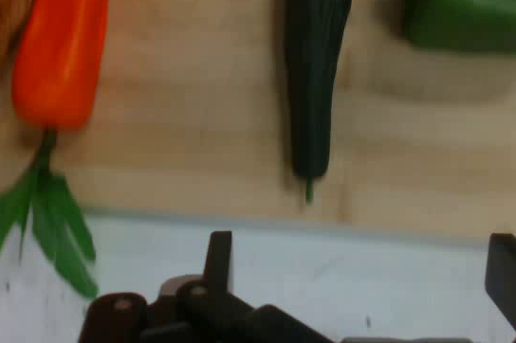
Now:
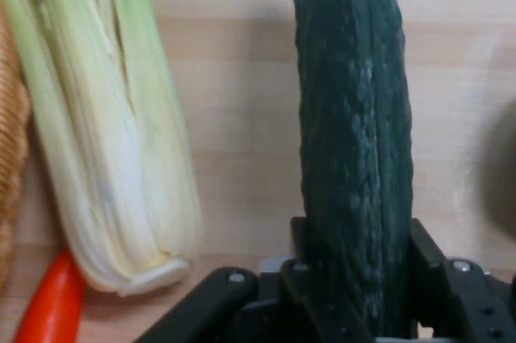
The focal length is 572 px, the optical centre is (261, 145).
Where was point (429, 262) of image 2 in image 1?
on the gripper
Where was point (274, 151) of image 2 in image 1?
out of view
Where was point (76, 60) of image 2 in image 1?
out of view
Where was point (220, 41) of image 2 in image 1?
out of view
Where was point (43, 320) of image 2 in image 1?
out of view
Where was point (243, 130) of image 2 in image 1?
out of view
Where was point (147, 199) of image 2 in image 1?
out of view
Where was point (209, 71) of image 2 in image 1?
out of view
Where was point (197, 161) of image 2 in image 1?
out of view
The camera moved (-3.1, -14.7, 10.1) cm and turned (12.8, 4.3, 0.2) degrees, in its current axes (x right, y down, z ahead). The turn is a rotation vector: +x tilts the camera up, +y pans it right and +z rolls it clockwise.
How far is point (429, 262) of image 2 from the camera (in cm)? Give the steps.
Same point in image 1: it moves with the camera, so can't triangulate
Estimated depth ≈ 14.3 cm
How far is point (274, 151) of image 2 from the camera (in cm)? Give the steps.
Same point in image 1: out of view, so can't triangulate
Estimated depth ≈ 27.0 cm
